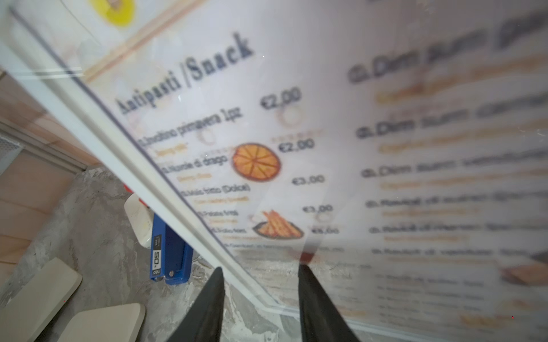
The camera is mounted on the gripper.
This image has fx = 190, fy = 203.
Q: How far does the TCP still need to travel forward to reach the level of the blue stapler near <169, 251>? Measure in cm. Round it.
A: 10
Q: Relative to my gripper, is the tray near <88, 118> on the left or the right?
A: left
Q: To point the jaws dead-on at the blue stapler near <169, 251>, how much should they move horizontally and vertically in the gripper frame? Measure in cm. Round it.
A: left 11, then down 9
